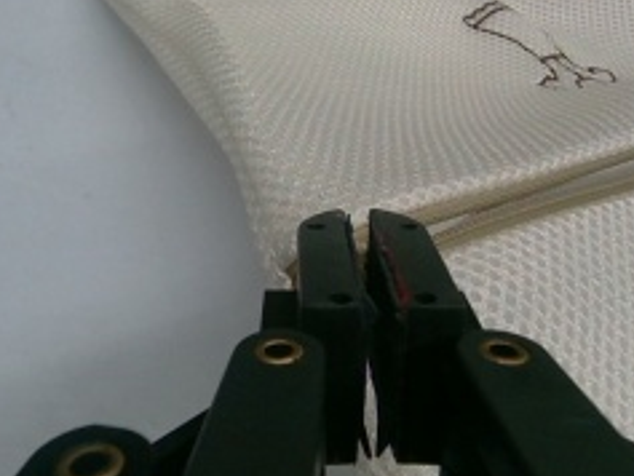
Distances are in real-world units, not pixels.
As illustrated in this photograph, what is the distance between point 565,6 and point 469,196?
194 mm

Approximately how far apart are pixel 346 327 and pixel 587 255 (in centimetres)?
12.8

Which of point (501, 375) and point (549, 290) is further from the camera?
point (549, 290)

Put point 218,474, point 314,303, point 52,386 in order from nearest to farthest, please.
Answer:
point 218,474 < point 314,303 < point 52,386

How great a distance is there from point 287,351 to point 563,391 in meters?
0.033

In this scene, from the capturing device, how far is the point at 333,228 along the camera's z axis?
0.340ft

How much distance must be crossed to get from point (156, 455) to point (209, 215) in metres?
0.159

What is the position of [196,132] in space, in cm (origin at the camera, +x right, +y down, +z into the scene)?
(-5.0, -4.3, 23.6)

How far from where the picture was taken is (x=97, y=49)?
0.814 ft

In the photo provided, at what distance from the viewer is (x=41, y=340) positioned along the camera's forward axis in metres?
0.178

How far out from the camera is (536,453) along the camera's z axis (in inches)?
2.25

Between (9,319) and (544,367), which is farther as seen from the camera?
(9,319)

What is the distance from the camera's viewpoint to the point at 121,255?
0.199 metres

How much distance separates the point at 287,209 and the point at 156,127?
0.099 metres

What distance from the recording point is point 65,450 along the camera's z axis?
0.060m

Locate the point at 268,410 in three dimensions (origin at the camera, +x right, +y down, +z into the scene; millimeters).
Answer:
(-5, 19, 63)

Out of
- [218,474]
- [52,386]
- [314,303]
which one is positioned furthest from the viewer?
[52,386]

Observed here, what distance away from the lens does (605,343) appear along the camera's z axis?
0.173 meters

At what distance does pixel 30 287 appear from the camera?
7.31 inches

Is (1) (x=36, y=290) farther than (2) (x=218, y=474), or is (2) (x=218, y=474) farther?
(1) (x=36, y=290)

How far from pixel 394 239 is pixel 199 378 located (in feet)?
0.356

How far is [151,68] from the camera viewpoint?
249 millimetres

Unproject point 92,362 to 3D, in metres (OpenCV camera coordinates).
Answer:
(-0.069, 0.038, 0.178)
